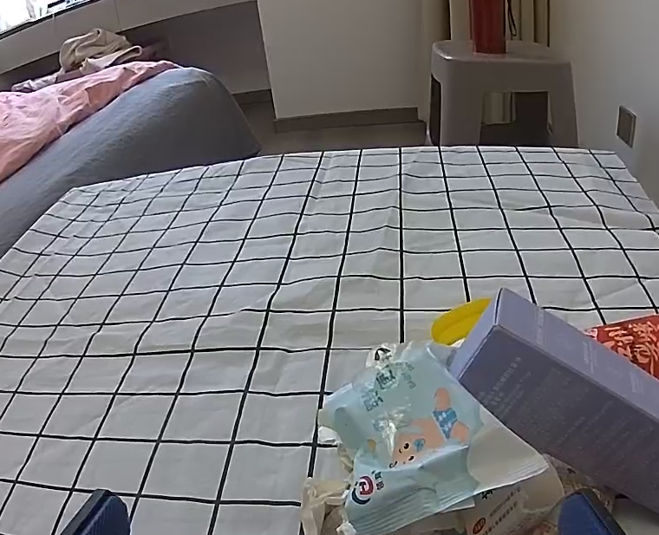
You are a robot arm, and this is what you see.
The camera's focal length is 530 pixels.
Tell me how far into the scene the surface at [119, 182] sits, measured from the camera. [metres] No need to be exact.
About 0.7 m
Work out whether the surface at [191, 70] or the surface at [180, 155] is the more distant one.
The surface at [191, 70]
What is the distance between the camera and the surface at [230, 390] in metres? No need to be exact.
About 0.3 m
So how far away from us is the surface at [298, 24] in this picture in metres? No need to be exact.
About 1.9 m
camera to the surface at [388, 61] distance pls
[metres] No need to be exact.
About 2.0 m
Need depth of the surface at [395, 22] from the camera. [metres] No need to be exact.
About 1.9 m
